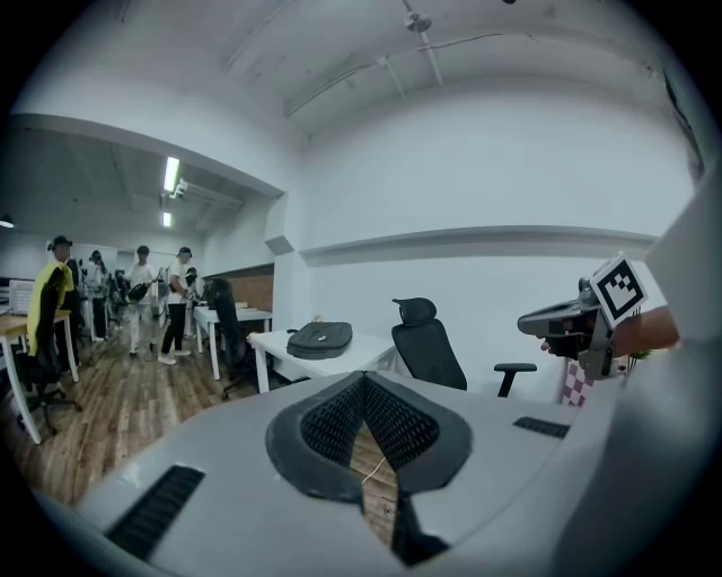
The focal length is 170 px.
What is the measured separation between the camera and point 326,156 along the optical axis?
62.09 inches

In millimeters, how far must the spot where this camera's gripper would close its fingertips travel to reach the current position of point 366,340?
977

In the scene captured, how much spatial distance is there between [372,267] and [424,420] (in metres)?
1.37

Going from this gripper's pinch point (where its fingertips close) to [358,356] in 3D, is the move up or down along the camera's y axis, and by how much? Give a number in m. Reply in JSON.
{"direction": "down", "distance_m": 0.273}

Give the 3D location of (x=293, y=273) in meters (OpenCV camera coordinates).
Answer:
(-0.698, -0.153, 1.663)

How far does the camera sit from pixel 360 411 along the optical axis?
0.10 m

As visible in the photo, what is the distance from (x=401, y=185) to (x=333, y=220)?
654 mm

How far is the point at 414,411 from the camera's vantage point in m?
0.07

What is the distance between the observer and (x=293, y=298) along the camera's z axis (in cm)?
165.2

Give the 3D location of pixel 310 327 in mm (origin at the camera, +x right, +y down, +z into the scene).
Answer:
(-335, 256, 1065)

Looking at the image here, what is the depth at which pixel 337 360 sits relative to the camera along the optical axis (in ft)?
2.40

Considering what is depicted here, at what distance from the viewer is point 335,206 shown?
1.46 m

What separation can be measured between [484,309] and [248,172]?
88.29 inches

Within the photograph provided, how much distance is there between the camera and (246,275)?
2.66m

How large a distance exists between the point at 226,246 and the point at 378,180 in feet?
11.88

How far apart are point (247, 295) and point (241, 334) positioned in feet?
5.21

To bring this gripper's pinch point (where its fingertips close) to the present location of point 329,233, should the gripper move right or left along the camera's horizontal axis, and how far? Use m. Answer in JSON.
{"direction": "left", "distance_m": 0.298}

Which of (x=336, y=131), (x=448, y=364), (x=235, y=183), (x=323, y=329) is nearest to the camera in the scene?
(x=448, y=364)

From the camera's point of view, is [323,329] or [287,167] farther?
[287,167]

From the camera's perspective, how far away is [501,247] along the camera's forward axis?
0.92m

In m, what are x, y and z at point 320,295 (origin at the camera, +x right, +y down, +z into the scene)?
(-0.422, 0.078, 1.705)

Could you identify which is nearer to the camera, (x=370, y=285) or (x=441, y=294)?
(x=441, y=294)

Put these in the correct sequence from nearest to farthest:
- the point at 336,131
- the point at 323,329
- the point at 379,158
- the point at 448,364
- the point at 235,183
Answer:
the point at 448,364, the point at 323,329, the point at 379,158, the point at 336,131, the point at 235,183

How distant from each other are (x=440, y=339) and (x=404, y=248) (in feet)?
2.35

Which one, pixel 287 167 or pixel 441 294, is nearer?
pixel 441 294

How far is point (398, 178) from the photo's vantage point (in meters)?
1.15

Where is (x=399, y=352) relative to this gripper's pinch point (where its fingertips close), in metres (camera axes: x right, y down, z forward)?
(0.156, 0.226, 0.595)
